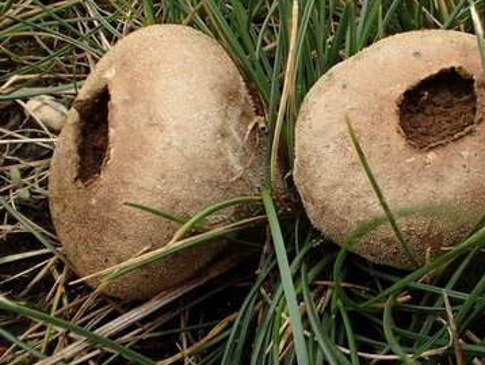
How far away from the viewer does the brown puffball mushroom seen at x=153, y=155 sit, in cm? 16.2 centimeters
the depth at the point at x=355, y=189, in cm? 15.9 centimeters
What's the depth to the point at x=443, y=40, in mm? 165 millimeters
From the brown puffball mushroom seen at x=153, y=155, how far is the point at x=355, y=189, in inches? 1.2 inches
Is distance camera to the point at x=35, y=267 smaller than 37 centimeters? Yep
